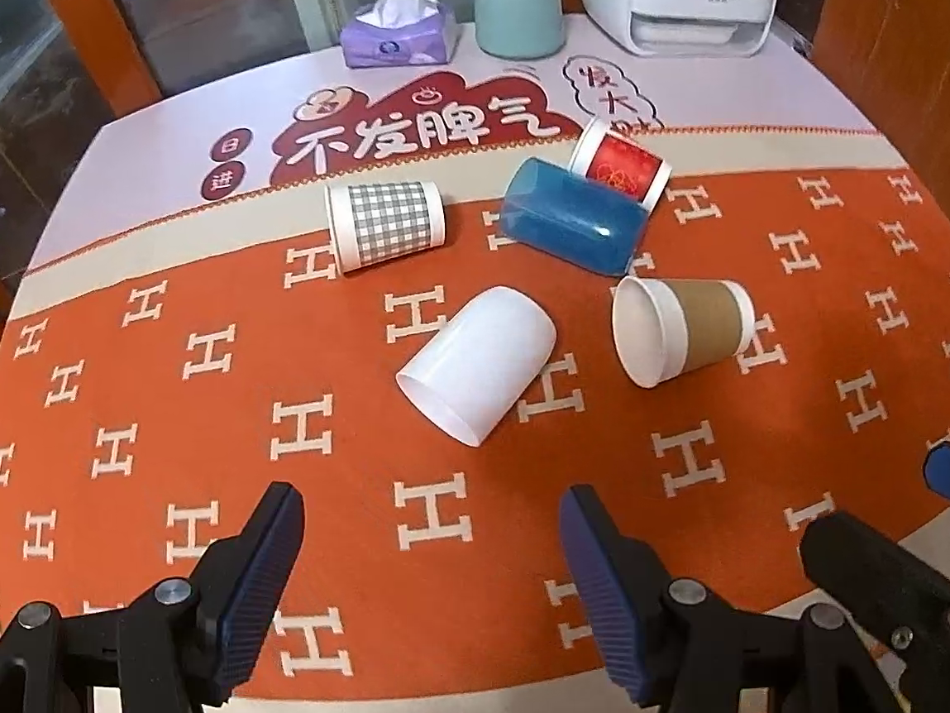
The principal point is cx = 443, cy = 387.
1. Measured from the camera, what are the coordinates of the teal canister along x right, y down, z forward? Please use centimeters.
(10.1, -41.8, 49.2)
